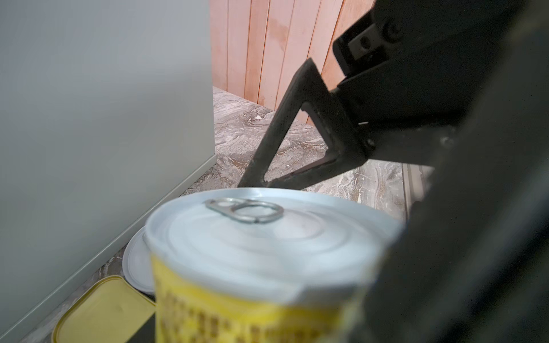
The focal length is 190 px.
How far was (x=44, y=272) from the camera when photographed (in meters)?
0.177

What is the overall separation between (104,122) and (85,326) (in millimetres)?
162

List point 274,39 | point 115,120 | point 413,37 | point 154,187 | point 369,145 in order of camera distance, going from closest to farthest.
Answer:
1. point 413,37
2. point 369,145
3. point 115,120
4. point 154,187
5. point 274,39

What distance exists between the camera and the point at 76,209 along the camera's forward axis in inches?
7.13

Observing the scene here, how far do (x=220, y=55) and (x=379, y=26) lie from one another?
703 millimetres

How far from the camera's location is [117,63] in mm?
165

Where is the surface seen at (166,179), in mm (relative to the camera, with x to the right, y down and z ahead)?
(-147, 4, 276)

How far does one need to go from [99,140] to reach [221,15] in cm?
58.7

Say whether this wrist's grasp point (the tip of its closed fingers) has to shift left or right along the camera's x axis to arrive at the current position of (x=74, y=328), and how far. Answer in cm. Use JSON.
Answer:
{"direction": "left", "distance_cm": 15.7}

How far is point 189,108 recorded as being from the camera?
0.857 feet

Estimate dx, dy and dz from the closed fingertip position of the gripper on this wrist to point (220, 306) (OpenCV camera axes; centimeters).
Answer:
(-0.9, -2.6, -5.5)

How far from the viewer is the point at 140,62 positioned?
0.182 m

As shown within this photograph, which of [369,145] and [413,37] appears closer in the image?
[413,37]

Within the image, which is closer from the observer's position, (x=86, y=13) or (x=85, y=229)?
(x=86, y=13)

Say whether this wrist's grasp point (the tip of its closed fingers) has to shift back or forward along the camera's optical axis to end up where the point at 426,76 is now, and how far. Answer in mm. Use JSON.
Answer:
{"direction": "back", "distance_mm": 21}

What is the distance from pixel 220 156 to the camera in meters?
0.401

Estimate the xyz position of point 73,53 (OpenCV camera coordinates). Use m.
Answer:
(-0.140, -0.083, 0.138)

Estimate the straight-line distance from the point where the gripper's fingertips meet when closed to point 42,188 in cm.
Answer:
19.2

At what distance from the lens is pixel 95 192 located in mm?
191

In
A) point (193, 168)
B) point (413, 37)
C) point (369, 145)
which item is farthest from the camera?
point (193, 168)

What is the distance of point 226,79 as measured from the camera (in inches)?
27.05

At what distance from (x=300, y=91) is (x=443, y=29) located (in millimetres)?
61

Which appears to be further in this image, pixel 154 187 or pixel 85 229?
pixel 154 187

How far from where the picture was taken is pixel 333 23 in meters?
0.481

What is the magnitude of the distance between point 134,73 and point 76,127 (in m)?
0.065

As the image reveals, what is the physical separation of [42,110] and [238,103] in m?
0.474

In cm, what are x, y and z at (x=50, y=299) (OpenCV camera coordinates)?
(-21.8, 11.4, 19.0)
